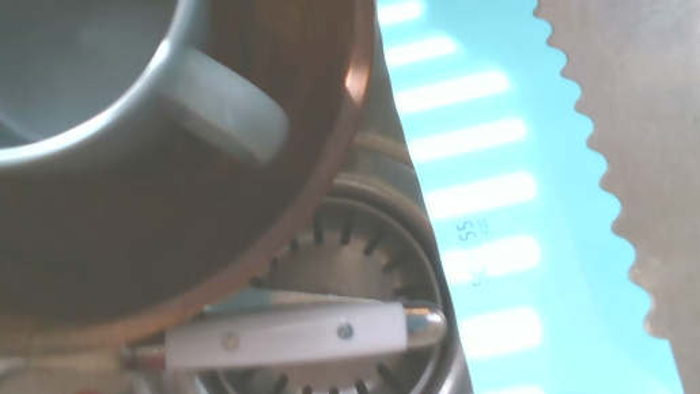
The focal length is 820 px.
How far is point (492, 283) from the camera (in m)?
0.274
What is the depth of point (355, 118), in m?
0.223
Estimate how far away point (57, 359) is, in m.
0.262
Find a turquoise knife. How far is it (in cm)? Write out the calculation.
Position in the image: (495, 194)
Edge pixels: (425, 206), (603, 167)
Size in pixels = √((603 - 425)² + (206 - 167)²) = 182 px
Real size ≈ 6.2 cm
Distance from the camera = focal length × real size / size in pixels = 820 × 6.2 / 182 = 27.9 cm
